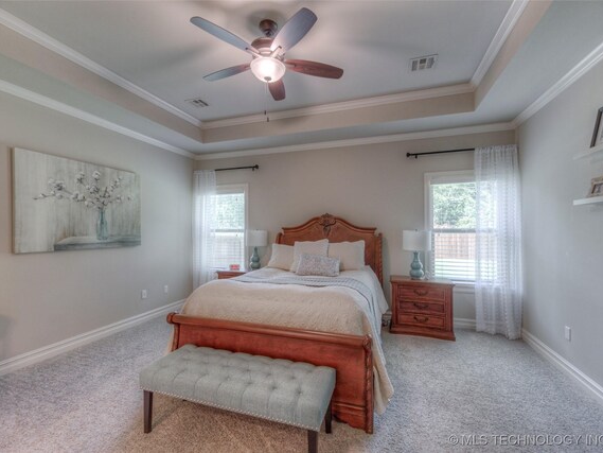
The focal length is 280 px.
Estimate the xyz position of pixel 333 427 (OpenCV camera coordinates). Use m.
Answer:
(0.21, 1.35, 1.87)

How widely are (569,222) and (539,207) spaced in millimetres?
522

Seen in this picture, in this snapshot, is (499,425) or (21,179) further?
(21,179)

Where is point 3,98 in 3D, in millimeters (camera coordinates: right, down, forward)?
(-2750, -1186, 2563)

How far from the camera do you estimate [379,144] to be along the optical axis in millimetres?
4021

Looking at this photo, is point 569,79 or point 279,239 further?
point 279,239

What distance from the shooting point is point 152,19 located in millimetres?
2110

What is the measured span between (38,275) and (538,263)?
527cm

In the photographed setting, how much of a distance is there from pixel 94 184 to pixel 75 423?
2505mm

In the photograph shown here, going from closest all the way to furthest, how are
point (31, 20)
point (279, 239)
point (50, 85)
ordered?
point (31, 20) → point (50, 85) → point (279, 239)

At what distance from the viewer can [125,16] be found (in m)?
2.08

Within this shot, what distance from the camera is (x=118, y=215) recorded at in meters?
3.61

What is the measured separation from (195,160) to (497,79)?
446 centimetres

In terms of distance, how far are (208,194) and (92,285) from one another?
2.13 m

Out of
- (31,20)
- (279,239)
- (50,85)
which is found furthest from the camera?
(279,239)

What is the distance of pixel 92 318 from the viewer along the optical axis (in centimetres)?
332

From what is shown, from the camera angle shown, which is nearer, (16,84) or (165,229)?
(16,84)

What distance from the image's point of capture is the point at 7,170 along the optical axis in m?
2.59

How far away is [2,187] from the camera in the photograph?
2557 mm

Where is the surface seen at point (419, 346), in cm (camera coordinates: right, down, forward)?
(132, 134, 310)

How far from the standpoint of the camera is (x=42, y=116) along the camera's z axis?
2859mm

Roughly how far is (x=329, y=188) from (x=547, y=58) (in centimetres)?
268

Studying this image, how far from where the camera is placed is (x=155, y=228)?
422 cm
